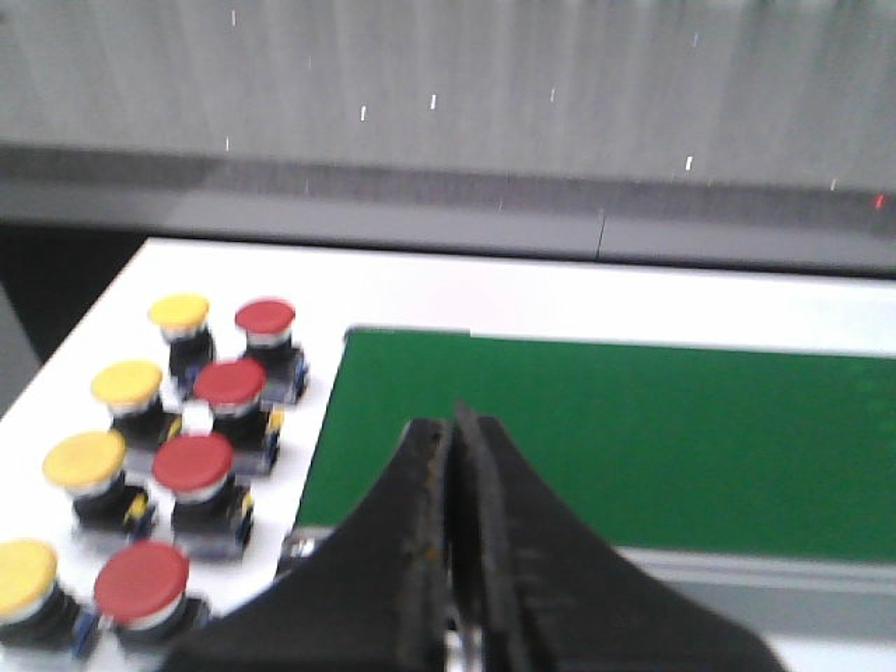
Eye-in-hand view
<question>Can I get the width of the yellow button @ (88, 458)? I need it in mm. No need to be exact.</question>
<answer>38 millimetres</answer>
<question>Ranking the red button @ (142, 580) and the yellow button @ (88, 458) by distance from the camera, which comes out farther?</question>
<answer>the yellow button</answer>
